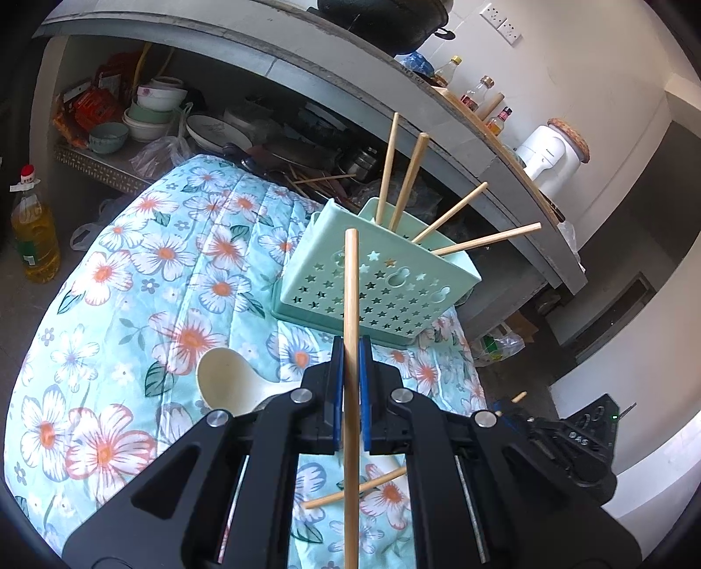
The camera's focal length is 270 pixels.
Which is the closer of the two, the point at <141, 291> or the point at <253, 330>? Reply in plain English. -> Between the point at <141, 291> and the point at <253, 330>, the lens is nearest to the point at <141, 291>.
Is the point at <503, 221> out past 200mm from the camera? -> Yes
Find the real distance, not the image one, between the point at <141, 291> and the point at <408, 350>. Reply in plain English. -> The distance of the point at <141, 291> from the point at <408, 350> is about 322mm.
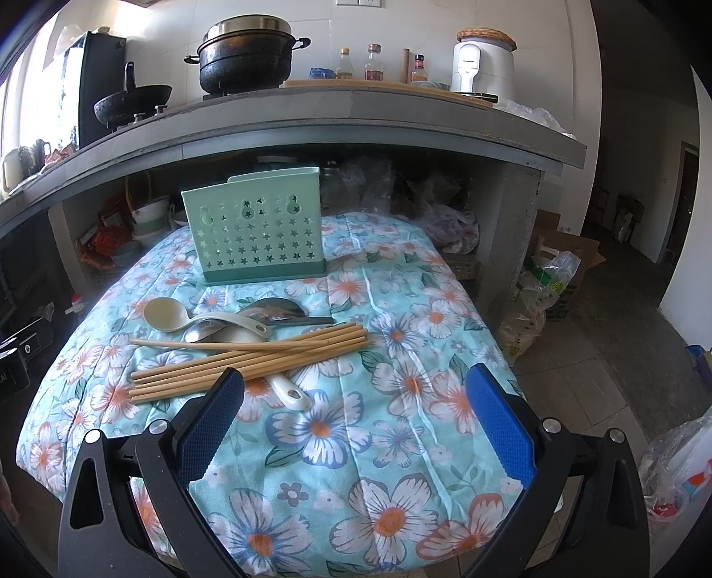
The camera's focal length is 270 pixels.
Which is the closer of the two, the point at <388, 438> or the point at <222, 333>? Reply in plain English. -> Between the point at <388, 438> and the point at <222, 333>, the lens is nearest to the point at <388, 438>.
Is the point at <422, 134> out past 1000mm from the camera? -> No
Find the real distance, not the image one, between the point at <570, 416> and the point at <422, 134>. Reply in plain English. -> The distance of the point at <570, 416> from the point at <422, 134> is about 990mm.
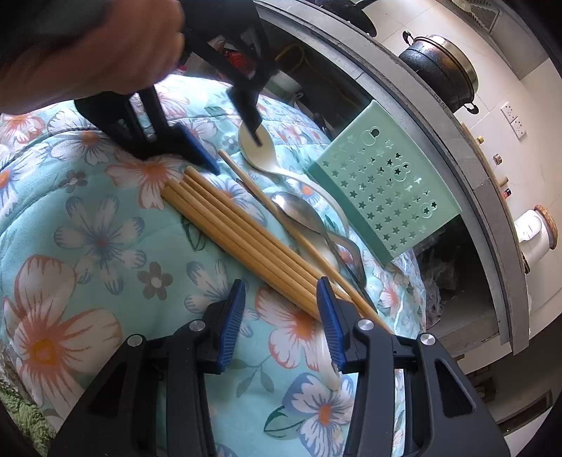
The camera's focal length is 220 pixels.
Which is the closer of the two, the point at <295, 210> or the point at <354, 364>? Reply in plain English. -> Between the point at <295, 210> and the point at <354, 364>, the lens is nearest to the point at <354, 364>.
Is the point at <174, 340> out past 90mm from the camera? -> No
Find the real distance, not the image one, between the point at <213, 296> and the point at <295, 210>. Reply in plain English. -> The distance of the point at <213, 296> from the point at <295, 210> is about 105mm.
